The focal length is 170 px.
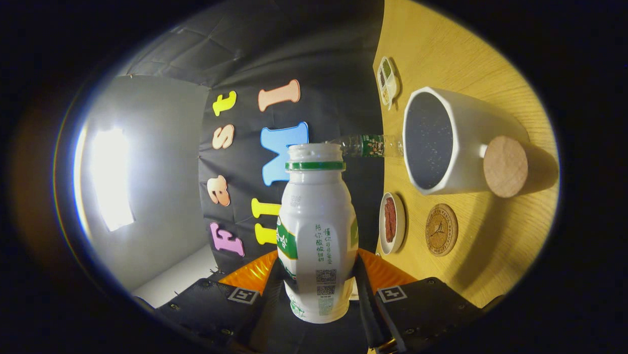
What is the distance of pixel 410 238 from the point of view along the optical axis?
278mm

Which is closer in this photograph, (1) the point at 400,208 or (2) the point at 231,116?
(1) the point at 400,208

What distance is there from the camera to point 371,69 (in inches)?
25.94

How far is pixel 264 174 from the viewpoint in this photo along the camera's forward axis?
0.890 metres

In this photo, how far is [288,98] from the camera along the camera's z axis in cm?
81.1

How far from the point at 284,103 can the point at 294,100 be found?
0.061m

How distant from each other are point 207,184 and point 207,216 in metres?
0.296

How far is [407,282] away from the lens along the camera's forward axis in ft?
0.216

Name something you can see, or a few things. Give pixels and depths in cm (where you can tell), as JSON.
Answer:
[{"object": "wooden table", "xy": [498, 239]}, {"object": "divided condiment dish", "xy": [388, 82], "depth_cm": 38.7}, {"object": "small white dish", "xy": [392, 223], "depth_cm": 36.3}, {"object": "round cork coaster", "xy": [441, 229], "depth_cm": 17.3}, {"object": "clear plastic bottle", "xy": [369, 145]}, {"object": "large white cup", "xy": [458, 143], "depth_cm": 5.2}]

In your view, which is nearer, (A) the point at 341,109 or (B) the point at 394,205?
(B) the point at 394,205

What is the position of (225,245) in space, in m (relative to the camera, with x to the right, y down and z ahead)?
(-0.671, 0.576, 1.013)

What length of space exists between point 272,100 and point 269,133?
0.755 ft

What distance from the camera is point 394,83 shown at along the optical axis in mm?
341

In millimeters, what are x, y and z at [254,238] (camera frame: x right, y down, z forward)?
(-379, 437, 937)

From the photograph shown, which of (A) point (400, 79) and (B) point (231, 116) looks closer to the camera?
(A) point (400, 79)

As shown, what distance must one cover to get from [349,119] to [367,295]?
0.789 metres

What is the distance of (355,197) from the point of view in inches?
29.31

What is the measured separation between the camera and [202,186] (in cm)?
107.3
